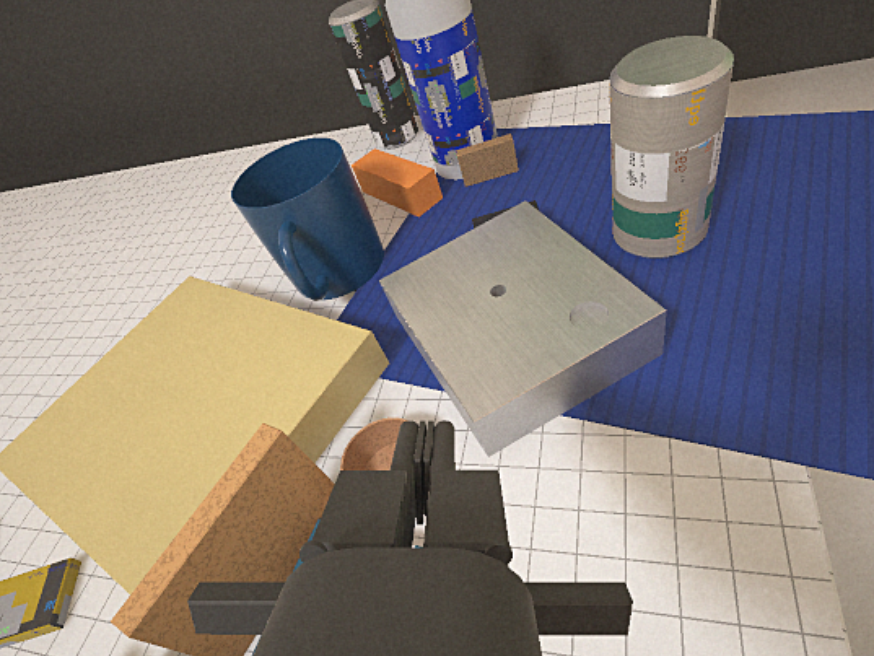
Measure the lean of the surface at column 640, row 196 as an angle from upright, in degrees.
~0°
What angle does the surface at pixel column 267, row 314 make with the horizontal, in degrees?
~0°
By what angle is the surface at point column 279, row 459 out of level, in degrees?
~90°
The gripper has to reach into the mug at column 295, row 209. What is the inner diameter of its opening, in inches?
~3.6 inches
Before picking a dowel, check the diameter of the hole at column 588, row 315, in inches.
~0.9 inches
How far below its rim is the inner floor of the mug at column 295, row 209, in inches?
~3.5 inches
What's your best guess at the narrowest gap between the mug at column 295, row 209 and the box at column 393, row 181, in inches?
~1.6 inches
